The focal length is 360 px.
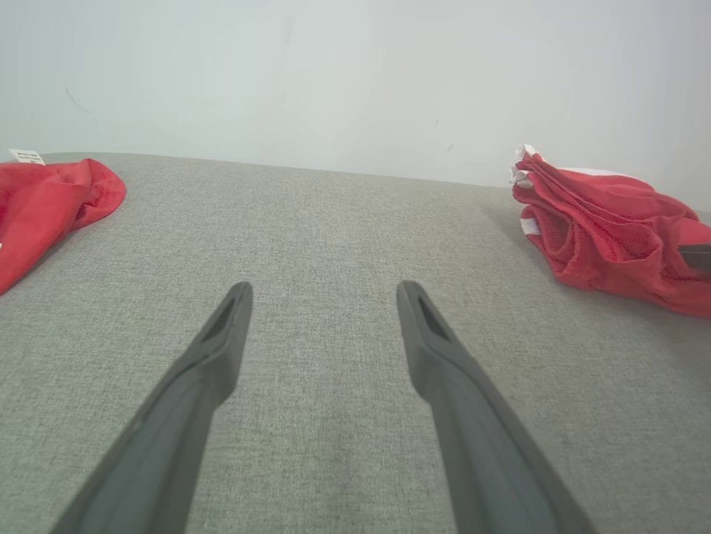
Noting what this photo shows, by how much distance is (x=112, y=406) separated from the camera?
0.157 meters

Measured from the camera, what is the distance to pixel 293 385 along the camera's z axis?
18.1cm

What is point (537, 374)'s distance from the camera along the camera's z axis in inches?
8.40

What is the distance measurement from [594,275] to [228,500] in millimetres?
279

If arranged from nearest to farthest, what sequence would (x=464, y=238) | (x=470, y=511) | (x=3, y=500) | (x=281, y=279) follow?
(x=470, y=511) < (x=3, y=500) < (x=281, y=279) < (x=464, y=238)

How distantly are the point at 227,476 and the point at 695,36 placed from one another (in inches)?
32.82

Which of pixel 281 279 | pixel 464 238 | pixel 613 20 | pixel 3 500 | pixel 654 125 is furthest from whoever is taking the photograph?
pixel 654 125

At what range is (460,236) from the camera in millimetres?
323

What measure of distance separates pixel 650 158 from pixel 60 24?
96.6 centimetres

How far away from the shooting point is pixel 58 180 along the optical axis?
26.3 cm

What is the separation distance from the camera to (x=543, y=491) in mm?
56

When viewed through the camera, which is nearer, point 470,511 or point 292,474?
point 470,511

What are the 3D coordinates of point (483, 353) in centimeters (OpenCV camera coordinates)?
(7.6, 5.2, 21.8)

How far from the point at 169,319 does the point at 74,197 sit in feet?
0.462

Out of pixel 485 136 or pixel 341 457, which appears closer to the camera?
pixel 341 457

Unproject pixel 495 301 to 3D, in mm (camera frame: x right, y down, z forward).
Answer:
(96, 24, 256)

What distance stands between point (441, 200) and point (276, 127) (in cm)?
31.9

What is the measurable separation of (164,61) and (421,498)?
616 millimetres

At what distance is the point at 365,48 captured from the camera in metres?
0.530

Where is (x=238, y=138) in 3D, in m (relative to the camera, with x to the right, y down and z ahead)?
(-0.189, -0.208, 0.572)

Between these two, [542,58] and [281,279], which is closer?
[281,279]

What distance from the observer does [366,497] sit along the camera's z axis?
0.492 ft

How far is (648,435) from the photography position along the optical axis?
0.644ft
